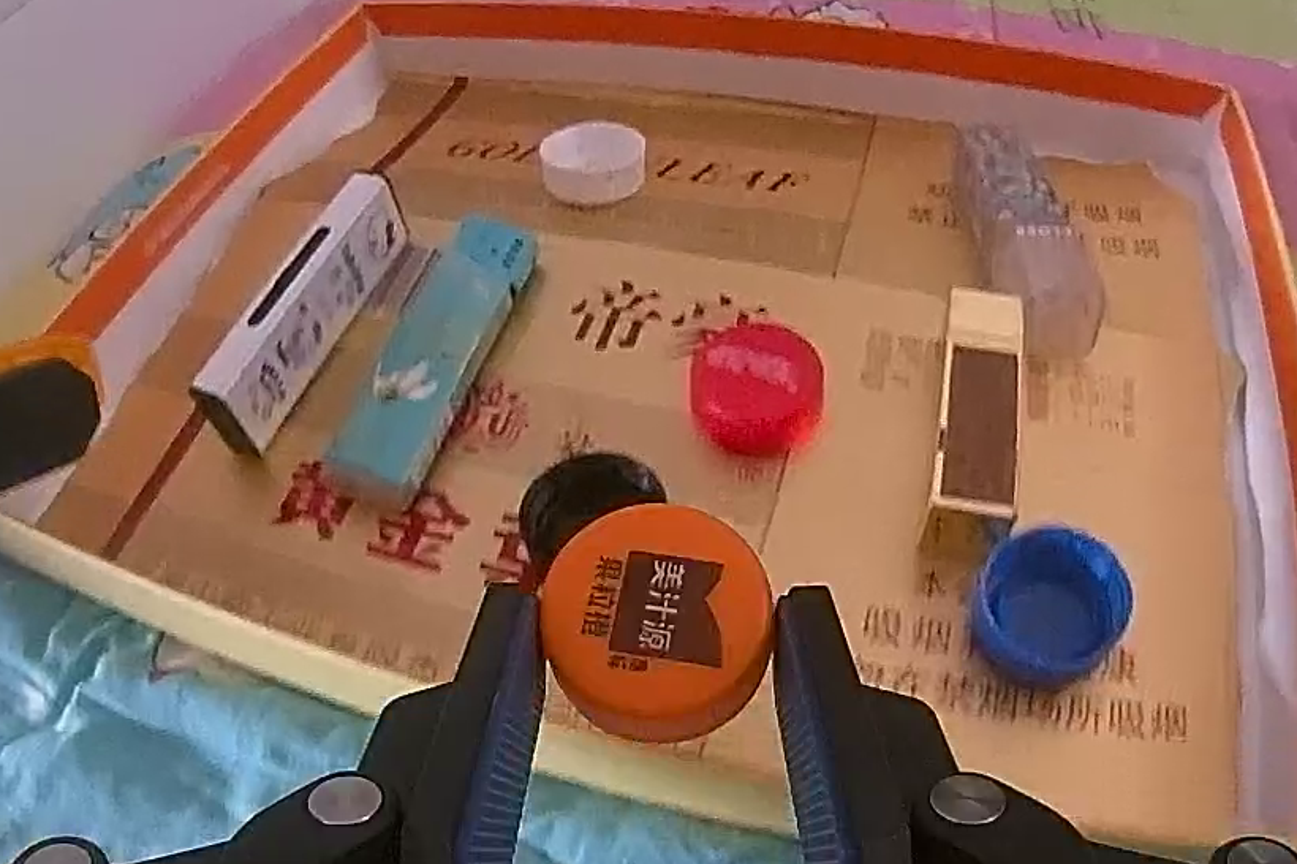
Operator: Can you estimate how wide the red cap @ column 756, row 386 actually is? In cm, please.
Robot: About 3.0 centimetres.
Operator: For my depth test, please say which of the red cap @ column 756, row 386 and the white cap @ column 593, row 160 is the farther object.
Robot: The white cap.
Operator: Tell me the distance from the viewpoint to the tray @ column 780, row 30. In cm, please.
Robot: About 29.5 centimetres.
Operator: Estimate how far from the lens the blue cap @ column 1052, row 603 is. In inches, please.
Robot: About 7.0 inches.
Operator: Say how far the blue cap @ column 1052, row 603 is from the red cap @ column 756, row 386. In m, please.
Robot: About 0.078 metres.
